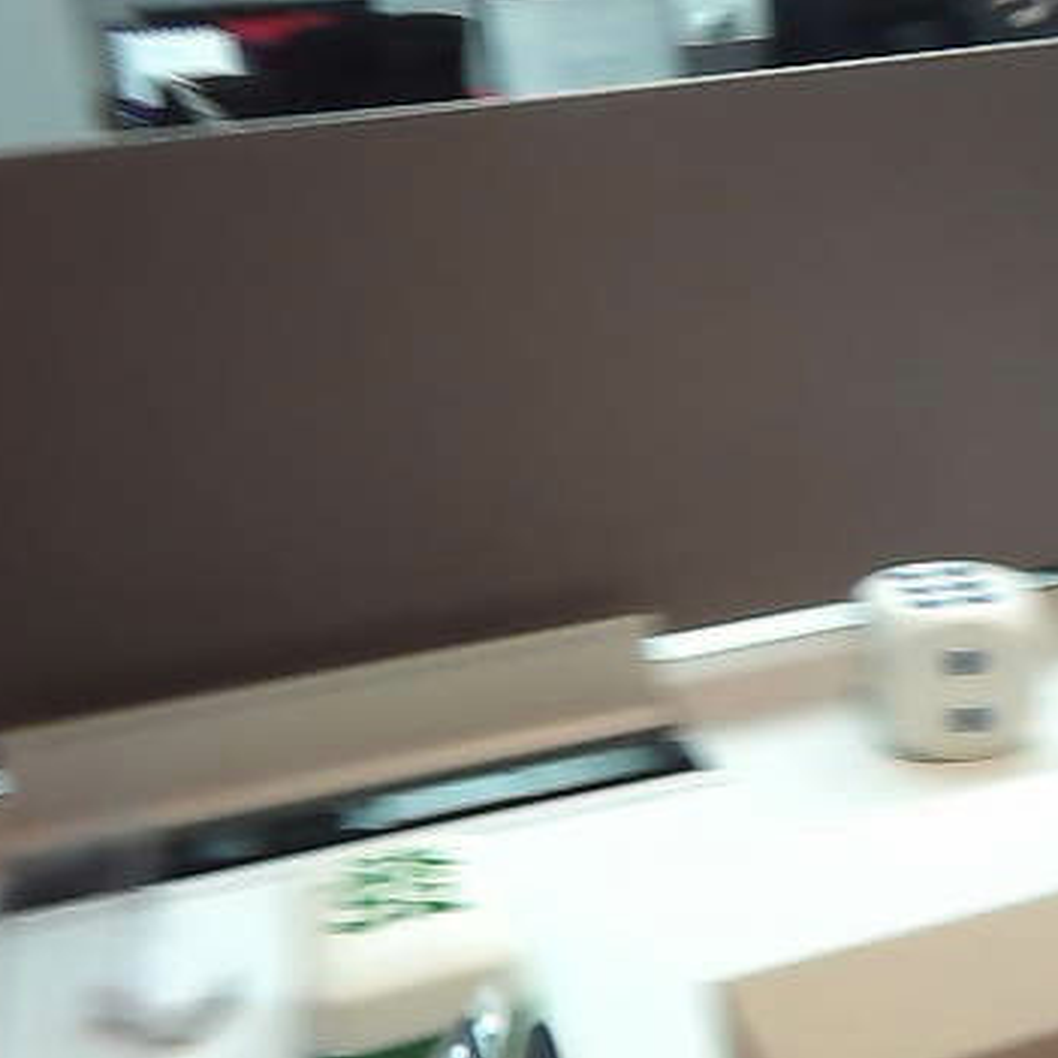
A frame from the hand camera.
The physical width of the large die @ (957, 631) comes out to 89 mm.
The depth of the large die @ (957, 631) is 682 mm.
